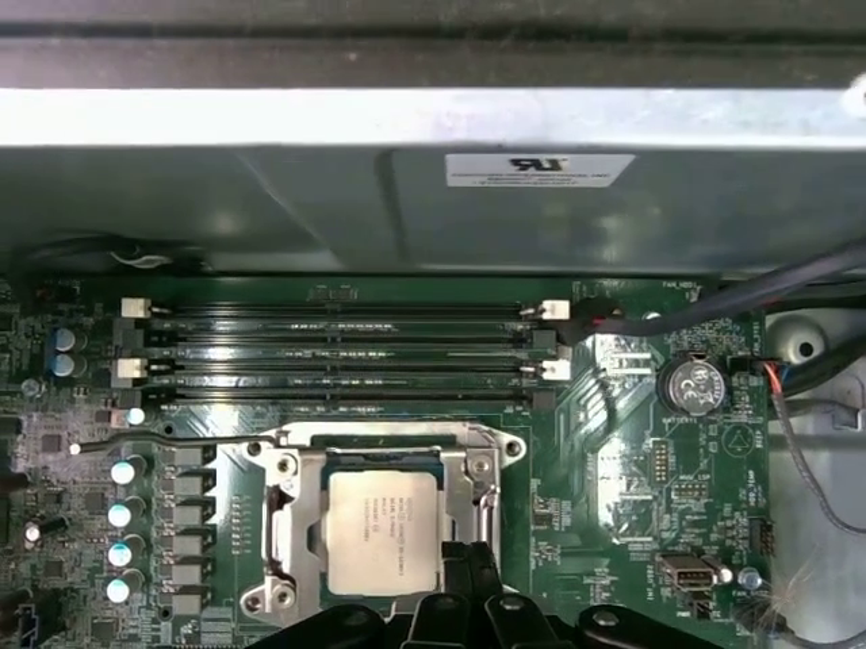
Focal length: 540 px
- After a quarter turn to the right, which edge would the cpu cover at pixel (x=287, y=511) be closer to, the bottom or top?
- Top
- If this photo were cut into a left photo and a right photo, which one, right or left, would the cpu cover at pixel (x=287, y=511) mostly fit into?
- Left
